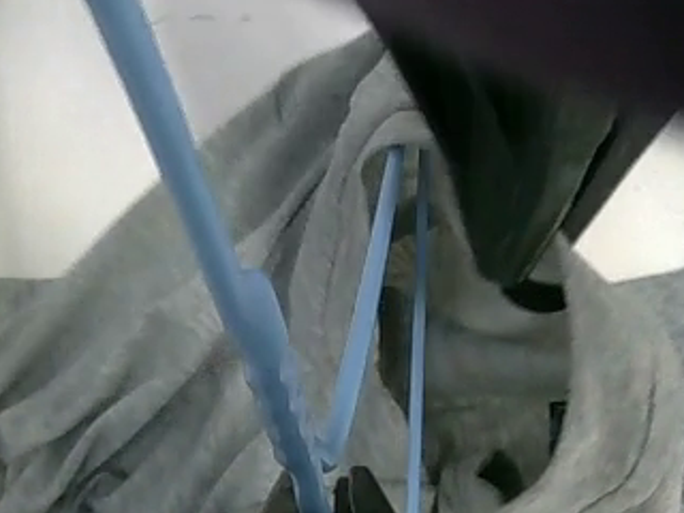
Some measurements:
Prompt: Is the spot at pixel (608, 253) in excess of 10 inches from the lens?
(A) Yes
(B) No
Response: (A)

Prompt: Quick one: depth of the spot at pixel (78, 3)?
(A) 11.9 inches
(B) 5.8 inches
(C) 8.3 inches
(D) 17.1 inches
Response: (D)

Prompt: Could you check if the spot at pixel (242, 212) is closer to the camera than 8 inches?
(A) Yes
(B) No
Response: (B)

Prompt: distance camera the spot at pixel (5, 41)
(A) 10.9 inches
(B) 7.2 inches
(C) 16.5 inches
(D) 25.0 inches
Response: (C)

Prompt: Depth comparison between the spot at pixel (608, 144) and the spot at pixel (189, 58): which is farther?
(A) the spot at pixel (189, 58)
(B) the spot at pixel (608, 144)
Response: (A)

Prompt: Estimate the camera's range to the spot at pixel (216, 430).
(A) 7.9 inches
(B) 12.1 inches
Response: (B)

